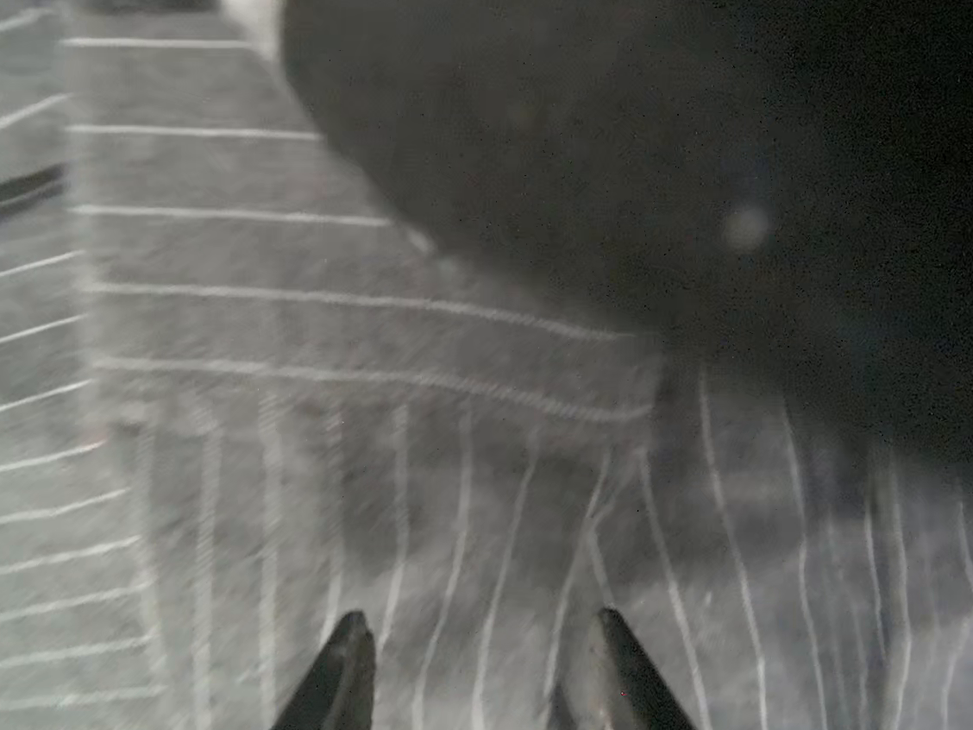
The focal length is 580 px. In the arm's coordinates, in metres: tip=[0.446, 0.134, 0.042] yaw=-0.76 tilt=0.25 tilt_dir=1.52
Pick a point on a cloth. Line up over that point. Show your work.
Cloth: at (68, 398)
Going straight down, the gripper lands at: (469, 549)
Error right in the picture ≈ -0.081 m
Error up in the picture ≈ 0.028 m
Picture right, in the arm's axes = (cos(yaw), sin(yaw)) = (cos(-0.76), sin(-0.76)) = (0.725, -0.689)
Picture up, in the arm's axes = (-sin(yaw), cos(yaw)) = (0.689, 0.725)
Move = error right × picture right + error up × picture up = -0.081 × (0.725, -0.689) + 0.028 × (0.689, 0.725) = (-0.039, 0.076) m
Target = tip + move = (0.446, 0.134) + (-0.039, 0.076) = (0.407, 0.210) m
Length of the move = √((-0.039)² + 0.076²) = 0.085 m
Lined up to begin with (within 0.02 m)? 0.085 ≥ 0.02, so no
